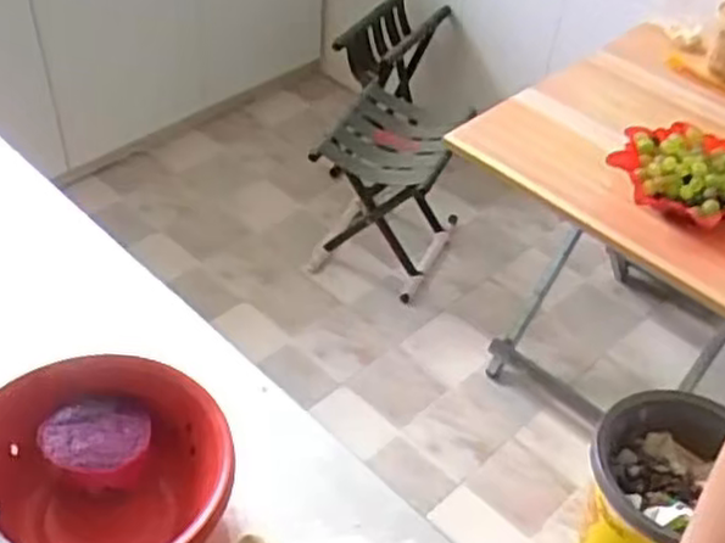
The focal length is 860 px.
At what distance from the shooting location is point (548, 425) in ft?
6.122

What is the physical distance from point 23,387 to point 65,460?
2.70 inches

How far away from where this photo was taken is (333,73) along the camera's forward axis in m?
2.520

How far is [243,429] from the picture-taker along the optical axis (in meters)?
0.734

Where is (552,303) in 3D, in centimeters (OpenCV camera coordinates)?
(47.1, 8.0, 214.0)

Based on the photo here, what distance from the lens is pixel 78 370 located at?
65.4 centimetres

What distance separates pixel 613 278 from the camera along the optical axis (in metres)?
2.170

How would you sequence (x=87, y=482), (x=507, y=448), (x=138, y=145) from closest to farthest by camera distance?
(x=87, y=482) → (x=507, y=448) → (x=138, y=145)

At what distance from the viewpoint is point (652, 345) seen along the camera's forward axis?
6.726ft

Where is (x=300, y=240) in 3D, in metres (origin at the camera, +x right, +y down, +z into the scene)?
(-0.159, -0.079, 2.192)

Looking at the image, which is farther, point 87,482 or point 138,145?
point 138,145

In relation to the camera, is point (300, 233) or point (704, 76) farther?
point (300, 233)

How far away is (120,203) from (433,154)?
0.870 meters

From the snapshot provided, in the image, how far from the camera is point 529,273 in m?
2.311

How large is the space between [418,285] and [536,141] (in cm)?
76.7

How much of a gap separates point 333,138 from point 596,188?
0.718 metres

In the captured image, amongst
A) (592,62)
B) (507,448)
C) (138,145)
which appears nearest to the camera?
(592,62)

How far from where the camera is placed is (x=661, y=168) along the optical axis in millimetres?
1354

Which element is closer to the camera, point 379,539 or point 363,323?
point 379,539

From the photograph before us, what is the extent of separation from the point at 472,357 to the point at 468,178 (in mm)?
467

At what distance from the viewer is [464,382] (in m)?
1.964

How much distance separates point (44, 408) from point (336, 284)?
4.775 ft

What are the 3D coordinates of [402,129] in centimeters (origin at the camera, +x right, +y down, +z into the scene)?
(9.4, -33.1, 200.7)
